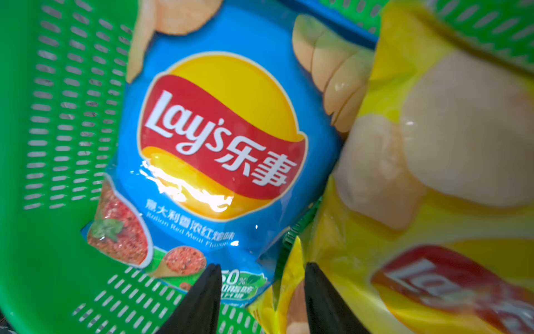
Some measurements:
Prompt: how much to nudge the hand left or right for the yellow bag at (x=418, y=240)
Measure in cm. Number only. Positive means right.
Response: 6.2

